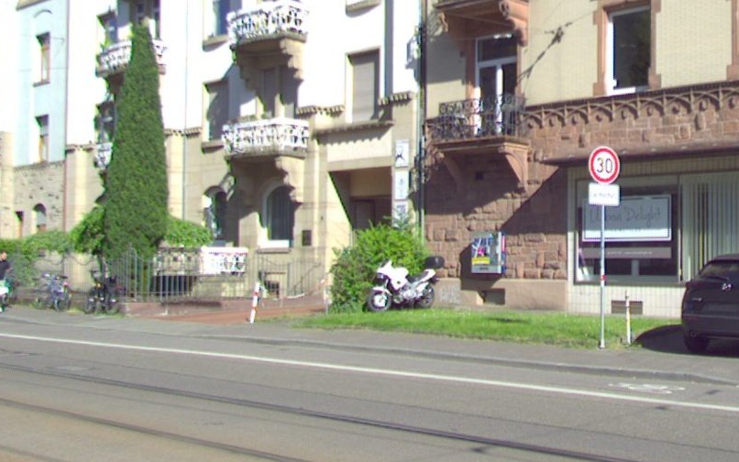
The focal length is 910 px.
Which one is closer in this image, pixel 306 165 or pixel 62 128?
pixel 306 165

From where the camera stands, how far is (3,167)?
43197 mm

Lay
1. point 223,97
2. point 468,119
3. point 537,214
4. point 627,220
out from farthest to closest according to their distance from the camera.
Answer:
point 223,97
point 468,119
point 537,214
point 627,220

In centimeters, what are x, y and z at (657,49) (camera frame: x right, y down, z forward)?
(796, -489, 2435)

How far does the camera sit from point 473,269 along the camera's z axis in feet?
76.4

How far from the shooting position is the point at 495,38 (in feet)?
72.0

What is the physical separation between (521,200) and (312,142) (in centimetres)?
794

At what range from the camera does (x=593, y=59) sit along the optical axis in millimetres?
21220

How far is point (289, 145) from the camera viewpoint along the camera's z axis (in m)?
28.1

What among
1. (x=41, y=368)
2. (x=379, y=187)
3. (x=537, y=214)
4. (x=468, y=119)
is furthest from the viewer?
(x=379, y=187)

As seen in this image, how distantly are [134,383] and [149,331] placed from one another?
9.93 meters

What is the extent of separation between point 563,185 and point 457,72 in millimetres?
4665

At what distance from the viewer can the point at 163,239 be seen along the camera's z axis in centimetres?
2712

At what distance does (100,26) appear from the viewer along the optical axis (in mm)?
38904

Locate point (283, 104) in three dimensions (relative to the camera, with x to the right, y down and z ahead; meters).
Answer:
(-2.56, -3.84, 29.49)

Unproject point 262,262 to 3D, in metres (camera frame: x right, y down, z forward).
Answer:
(-3.22, 0.97, 29.62)

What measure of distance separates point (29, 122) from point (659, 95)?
101 feet

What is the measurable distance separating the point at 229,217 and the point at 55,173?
39.7 ft

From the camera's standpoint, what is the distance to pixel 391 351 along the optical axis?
15.6 metres

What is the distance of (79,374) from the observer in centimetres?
1292

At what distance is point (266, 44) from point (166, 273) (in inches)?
295

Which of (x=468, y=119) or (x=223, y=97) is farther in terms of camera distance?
(x=223, y=97)

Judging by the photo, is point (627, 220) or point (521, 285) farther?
point (521, 285)
